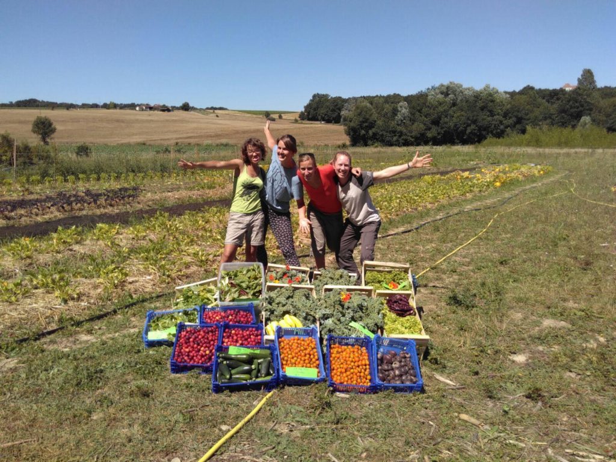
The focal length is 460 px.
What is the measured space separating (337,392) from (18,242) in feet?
24.0

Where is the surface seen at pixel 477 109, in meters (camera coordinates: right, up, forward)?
(24.41, 17.47, 66.12)

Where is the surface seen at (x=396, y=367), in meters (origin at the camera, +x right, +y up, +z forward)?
(0.87, -1.33, 4.49)

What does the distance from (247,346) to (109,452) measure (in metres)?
1.54

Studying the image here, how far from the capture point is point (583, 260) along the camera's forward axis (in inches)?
350

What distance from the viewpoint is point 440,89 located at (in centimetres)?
7038

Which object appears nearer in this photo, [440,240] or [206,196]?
[440,240]

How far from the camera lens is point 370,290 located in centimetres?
588

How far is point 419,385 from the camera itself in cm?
431

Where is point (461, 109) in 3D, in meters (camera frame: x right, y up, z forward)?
(22.40, 17.76, 66.88)

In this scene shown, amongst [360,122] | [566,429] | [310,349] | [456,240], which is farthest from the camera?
[360,122]

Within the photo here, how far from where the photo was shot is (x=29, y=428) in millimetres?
3713

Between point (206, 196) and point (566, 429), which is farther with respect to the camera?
point (206, 196)

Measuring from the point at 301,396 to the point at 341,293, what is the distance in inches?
59.5

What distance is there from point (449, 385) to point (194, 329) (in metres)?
2.69

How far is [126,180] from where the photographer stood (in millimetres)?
20750

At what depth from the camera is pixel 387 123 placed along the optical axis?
211ft

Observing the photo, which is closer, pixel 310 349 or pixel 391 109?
pixel 310 349

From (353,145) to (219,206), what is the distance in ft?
168

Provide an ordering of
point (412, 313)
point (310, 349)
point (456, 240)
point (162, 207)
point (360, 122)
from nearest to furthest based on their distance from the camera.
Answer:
point (310, 349), point (412, 313), point (456, 240), point (162, 207), point (360, 122)

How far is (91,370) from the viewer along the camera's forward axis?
4.59 metres

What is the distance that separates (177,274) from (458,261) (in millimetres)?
5396

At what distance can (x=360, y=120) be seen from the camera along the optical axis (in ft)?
206
